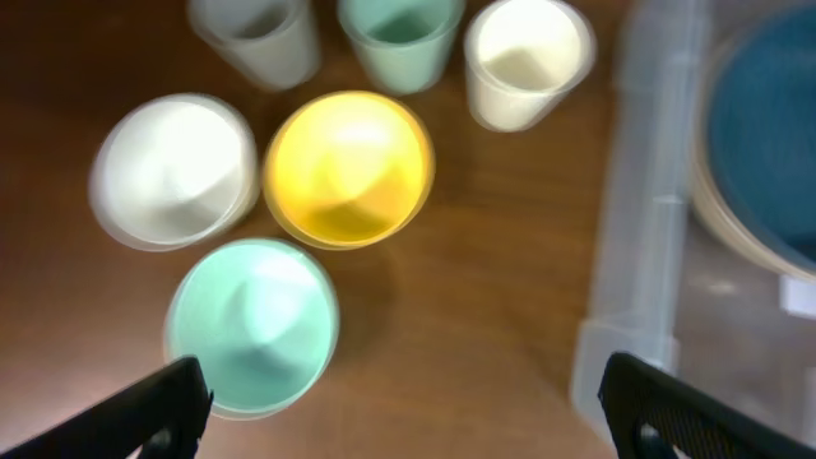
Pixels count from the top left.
**In the approach direction, what's the distance between the fingertips and the yellow bowl seen at (349, 157)?
1) 0.275 m
2) 0.089 m
3) 0.130 m
4) 0.189 m**
1)

**What advance is still needed to bring the fingertips level with the green cup seen at (253, 320)?
1) 0.094 m
2) 0.197 m**
2)

